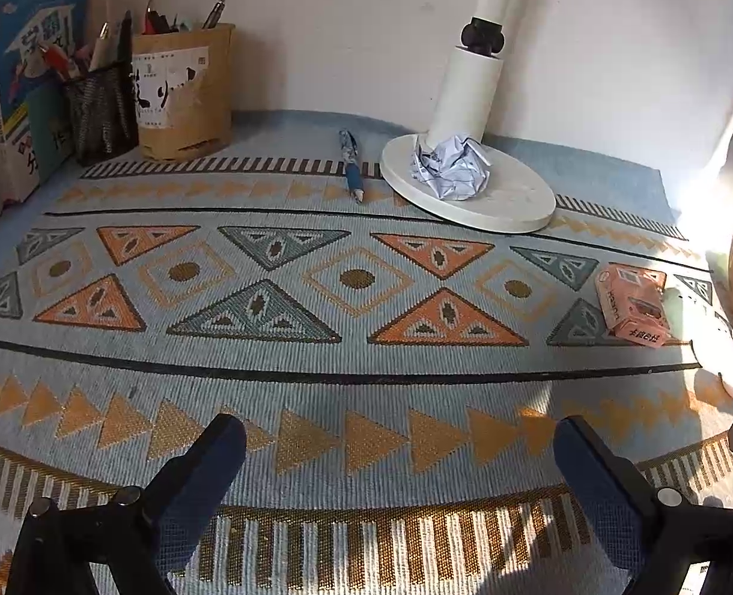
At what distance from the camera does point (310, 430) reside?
0.457 ft

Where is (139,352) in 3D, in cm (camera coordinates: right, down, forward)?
(-11.0, 2.5, 15.2)

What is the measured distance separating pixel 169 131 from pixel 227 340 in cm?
21.7

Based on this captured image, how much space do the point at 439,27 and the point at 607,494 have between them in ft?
1.262

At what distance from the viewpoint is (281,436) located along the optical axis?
136mm

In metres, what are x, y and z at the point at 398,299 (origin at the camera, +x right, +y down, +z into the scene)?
(0.017, 0.001, 0.197)

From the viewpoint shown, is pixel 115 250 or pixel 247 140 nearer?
pixel 115 250

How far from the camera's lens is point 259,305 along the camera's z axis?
182 mm

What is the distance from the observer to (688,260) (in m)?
0.302

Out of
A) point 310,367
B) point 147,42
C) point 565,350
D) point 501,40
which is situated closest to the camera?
point 310,367

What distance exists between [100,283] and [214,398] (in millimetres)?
113

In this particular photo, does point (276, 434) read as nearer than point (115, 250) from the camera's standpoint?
Yes

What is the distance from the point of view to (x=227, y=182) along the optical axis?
26.6 cm

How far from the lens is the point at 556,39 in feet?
0.925

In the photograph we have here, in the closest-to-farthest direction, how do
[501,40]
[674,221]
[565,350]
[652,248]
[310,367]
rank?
[310,367] → [565,350] → [501,40] → [652,248] → [674,221]

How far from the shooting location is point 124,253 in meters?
0.198

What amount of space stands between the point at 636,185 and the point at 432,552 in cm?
48.3

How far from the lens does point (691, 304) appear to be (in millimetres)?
240

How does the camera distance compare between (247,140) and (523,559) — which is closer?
(523,559)

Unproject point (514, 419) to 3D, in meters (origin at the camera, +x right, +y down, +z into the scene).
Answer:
(0.067, 0.056, 0.151)

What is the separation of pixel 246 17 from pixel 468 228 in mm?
299

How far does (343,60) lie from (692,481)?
44.0cm

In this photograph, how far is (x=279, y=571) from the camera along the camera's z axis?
0.098 metres
